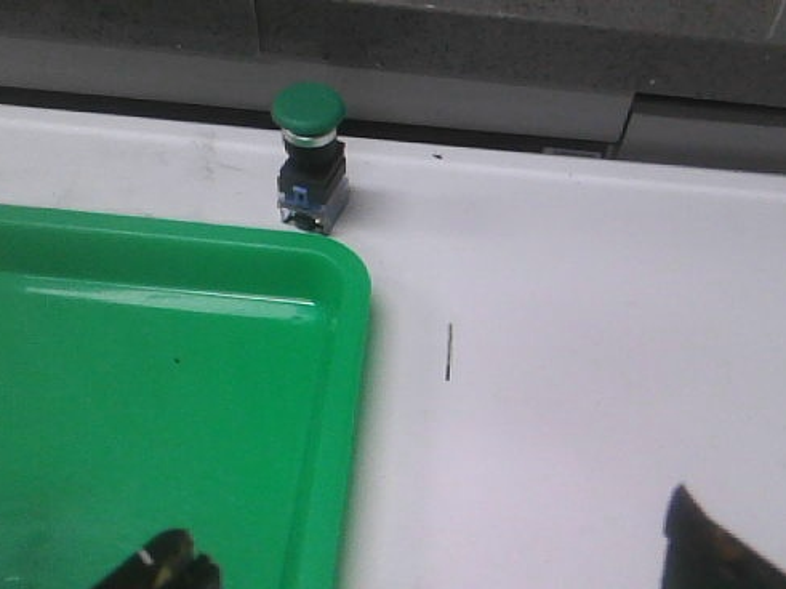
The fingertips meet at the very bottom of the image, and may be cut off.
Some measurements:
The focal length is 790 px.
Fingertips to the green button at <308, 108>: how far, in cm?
Roughly 33.7 cm.

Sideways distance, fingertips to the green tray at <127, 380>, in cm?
14.8 cm to the left.

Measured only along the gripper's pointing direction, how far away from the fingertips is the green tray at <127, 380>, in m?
Roughly 0.261 m.

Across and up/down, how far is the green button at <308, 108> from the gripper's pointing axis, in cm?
6.2 cm to the left and 5.2 cm up.

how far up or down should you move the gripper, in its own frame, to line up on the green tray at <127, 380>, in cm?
7.1 cm down.

